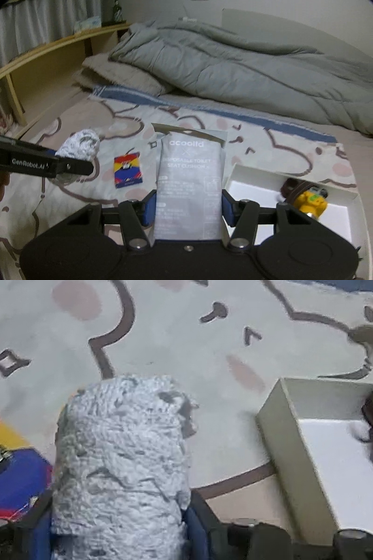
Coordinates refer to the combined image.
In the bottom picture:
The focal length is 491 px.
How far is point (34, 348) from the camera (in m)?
0.41
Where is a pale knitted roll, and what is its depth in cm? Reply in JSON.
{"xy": [123, 466], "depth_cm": 13.0}
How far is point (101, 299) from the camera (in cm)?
45.2
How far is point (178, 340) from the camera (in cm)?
45.2
